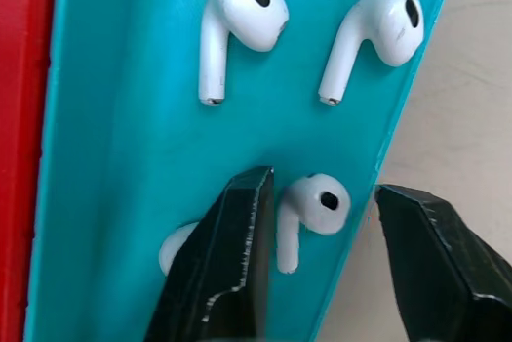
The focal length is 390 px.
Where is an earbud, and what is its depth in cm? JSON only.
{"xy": [308, 213], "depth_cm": 9.9}
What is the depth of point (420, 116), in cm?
10.5
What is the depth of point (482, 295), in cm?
6.1
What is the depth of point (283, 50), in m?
0.10
